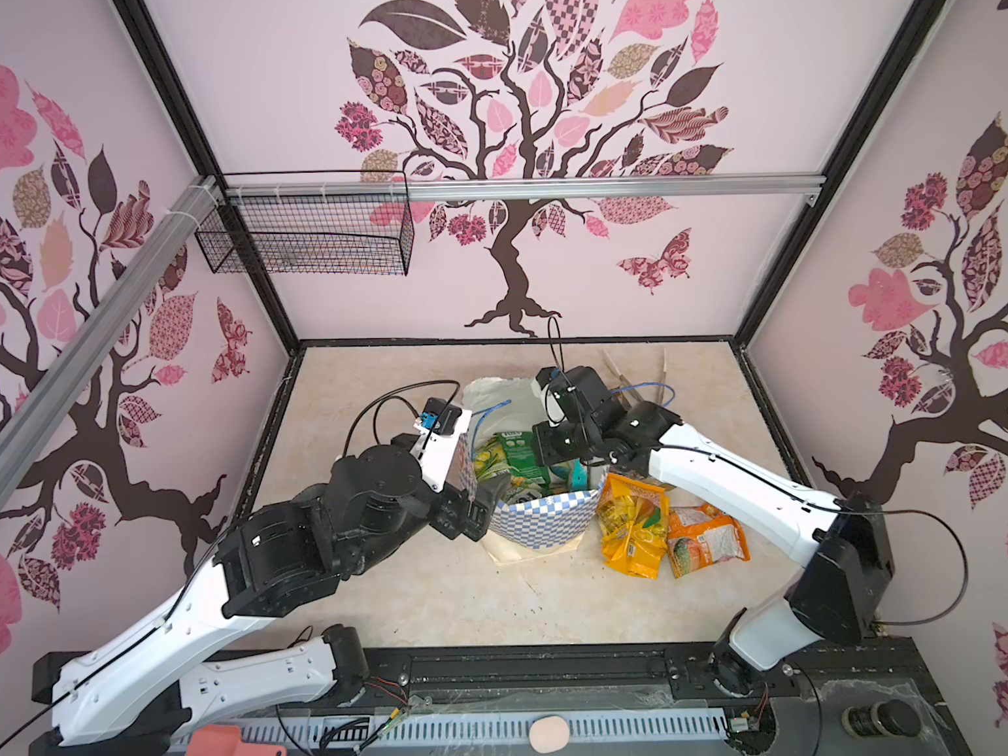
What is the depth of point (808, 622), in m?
0.480
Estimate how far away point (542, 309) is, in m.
1.228
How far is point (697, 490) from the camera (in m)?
0.531
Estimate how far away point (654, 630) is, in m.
0.811
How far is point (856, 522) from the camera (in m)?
0.467
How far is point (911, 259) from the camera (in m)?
0.768
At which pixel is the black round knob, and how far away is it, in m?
(895, 716), 0.637 m
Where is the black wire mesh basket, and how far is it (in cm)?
(319, 218), 95.7 cm
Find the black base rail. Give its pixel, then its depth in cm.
(792, 715), 72.6 cm
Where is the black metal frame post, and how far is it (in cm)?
(168, 76), 76.8 cm
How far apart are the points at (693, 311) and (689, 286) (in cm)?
8.4
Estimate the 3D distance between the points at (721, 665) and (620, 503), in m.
0.279
